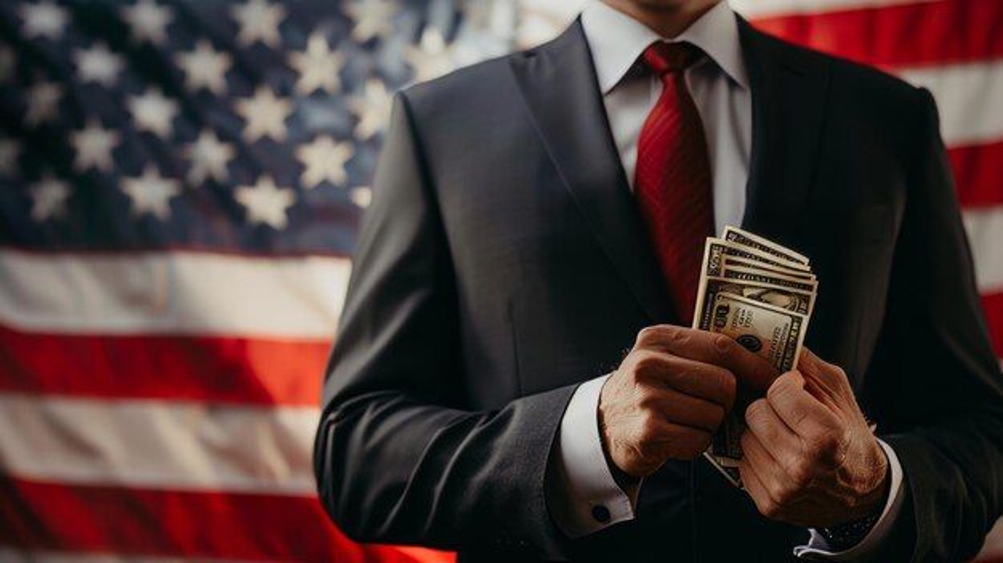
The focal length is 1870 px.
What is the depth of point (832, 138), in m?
1.406
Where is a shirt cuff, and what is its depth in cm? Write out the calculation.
Position in the image: (585, 470)
Edges: (579, 387), (588, 533)
Size in pixels = √((588 − 579)² + (533 − 387)²) = 146 px
Real size ≈ 10.0 cm
Distance from the camera = focal length × real size / size in pixels = 1870 × 10.0 / 146 = 128.1 cm
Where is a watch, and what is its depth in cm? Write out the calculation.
Position in the image: (849, 533)
Edges: (827, 541), (880, 517)
Size in pixels = √((880 − 827)² + (541 − 517)²) = 58 px
Real size ≈ 4.0 cm
Distance from the camera = focal length × real size / size in pixels = 1870 × 4.0 / 58 = 129.0 cm
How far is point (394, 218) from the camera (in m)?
1.427
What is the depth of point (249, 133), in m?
1.938
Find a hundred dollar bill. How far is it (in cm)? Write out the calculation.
Position in the image: (761, 342)
Edges: (726, 467), (765, 303)
Size in pixels = √((765 − 726)² + (467 − 303)²) = 169 px
Real size ≈ 11.0 cm
Distance from the camera = focal length × real size / size in pixels = 1870 × 11.0 / 169 = 121.7 cm
